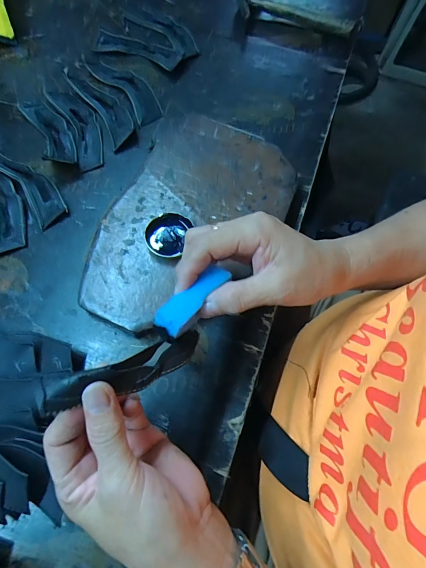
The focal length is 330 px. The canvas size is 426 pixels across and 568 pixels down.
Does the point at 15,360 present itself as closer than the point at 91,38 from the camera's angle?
Yes

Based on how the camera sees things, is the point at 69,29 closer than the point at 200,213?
No

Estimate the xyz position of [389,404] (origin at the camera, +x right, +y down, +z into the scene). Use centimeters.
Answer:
(10.7, 7.3, 19.8)

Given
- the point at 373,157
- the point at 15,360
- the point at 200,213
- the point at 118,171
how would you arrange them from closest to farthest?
the point at 15,360 < the point at 200,213 < the point at 118,171 < the point at 373,157

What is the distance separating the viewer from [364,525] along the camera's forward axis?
0.578 ft

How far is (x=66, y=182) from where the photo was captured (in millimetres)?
388

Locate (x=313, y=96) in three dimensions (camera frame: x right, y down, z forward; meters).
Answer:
(0.135, -0.252, 0.439)

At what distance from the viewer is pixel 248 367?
0.298 metres

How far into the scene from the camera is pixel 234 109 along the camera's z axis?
0.438 metres

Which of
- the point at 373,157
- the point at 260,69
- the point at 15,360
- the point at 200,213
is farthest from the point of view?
the point at 373,157

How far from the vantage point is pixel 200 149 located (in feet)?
1.260

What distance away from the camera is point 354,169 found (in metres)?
1.333

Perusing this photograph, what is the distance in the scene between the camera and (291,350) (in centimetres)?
34.4

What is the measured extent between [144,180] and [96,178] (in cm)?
6.8

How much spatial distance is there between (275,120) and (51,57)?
35.5cm

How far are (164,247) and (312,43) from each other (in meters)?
0.427

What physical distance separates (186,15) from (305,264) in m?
0.525

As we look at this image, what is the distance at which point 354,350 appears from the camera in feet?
0.831

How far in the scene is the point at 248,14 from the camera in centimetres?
50.7

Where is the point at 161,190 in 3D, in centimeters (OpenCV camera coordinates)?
(-5.7, -10.3, 36.2)

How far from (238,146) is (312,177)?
0.095 meters

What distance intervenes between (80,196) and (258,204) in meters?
0.207

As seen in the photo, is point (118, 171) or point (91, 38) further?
point (91, 38)
